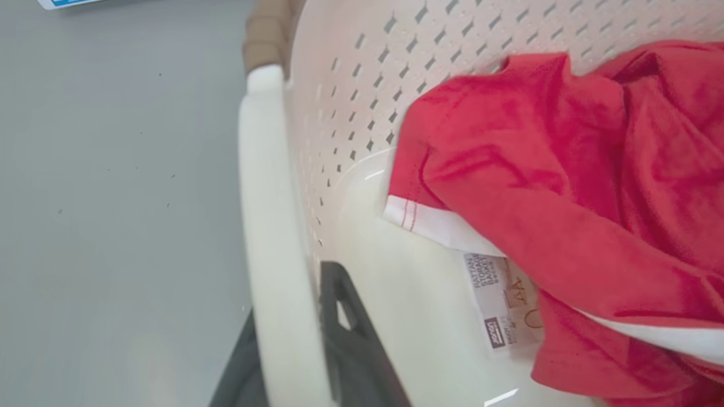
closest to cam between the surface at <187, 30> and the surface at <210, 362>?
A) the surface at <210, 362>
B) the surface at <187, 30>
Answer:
A)
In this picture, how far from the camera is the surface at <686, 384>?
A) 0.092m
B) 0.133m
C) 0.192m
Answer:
C)
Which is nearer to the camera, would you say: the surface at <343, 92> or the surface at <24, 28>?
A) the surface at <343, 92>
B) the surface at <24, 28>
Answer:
A)
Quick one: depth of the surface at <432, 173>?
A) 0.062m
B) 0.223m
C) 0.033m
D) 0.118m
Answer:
B)
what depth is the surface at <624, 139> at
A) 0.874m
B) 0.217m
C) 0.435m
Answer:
B)
